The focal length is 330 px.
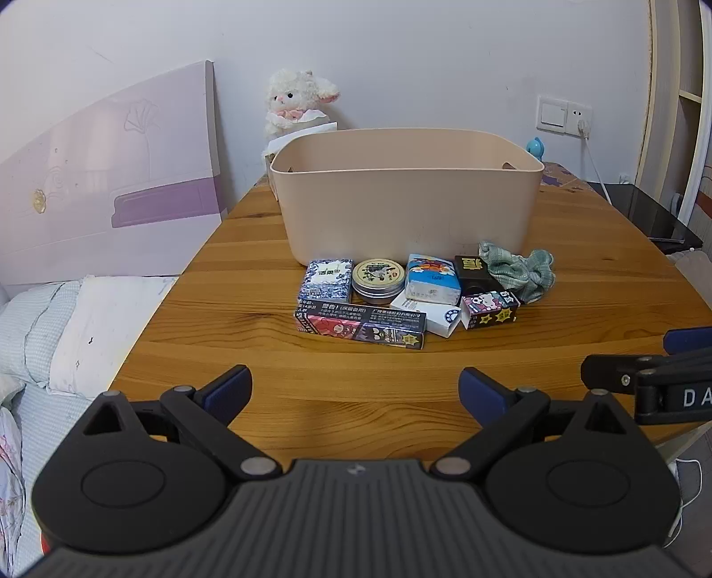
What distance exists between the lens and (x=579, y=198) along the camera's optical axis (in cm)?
52.8

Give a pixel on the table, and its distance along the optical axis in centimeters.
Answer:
(579, 284), 32.6 centimeters

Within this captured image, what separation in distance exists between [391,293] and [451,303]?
0.187 ft

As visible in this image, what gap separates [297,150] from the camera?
0.43 m

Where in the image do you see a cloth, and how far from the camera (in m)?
(521,270), 0.281 m

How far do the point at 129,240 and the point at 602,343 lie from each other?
1.06 m

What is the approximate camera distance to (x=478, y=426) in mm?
211

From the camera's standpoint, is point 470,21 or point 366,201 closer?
point 366,201

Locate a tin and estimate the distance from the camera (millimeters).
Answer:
(378, 277), 321 millimeters

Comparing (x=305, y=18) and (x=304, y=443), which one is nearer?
(x=304, y=443)

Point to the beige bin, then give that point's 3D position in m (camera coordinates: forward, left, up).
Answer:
[407, 208], at (0.309, -0.048, 0.079)

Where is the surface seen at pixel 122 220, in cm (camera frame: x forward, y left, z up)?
(75.7, 66.9, 20.2)

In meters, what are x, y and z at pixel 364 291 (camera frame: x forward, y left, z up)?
(0.314, -0.007, 0.000)

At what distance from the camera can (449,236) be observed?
1.083 ft

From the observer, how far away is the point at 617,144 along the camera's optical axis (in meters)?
0.65

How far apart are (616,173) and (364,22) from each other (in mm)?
796

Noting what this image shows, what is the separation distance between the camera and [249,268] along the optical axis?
1.274ft

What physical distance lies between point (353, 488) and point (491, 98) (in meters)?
0.83

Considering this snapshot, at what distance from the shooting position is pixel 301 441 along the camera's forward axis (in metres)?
0.21

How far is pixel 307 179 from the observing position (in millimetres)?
293

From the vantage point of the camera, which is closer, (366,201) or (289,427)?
(289,427)
